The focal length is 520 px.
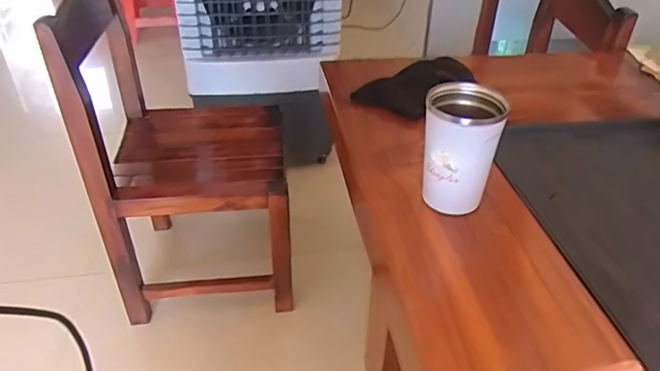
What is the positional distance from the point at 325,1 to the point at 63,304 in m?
1.043

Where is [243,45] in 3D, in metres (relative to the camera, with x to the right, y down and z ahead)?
(-0.256, -0.414, 1.539)

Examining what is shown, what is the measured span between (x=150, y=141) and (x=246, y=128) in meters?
0.226

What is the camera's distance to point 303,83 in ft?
4.872

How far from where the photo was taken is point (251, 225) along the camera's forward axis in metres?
1.416

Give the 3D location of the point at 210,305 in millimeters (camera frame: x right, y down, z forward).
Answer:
(-279, 280, 1224)

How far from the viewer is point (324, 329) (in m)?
1.293

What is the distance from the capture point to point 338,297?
130.7 cm

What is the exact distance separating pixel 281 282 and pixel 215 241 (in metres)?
0.297

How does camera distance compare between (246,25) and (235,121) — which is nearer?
(235,121)

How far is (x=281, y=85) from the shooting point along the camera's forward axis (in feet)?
4.860

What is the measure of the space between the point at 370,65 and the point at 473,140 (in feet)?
1.439

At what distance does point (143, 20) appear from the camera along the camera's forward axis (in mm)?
2647

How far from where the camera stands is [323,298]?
1.307 metres

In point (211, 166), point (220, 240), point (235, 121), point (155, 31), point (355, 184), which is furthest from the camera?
point (155, 31)

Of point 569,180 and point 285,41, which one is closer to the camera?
point 569,180

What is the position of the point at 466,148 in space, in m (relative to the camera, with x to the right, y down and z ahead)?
(0.137, -0.037, 0.518)

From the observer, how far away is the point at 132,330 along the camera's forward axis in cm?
122.0

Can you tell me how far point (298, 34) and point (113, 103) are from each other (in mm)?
561

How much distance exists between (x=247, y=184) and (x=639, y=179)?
0.714m

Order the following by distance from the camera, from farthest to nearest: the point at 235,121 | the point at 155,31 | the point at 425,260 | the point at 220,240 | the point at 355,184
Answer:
the point at 155,31
the point at 220,240
the point at 235,121
the point at 355,184
the point at 425,260

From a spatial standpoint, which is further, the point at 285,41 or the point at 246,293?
the point at 285,41

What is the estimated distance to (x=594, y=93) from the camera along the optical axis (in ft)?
2.758
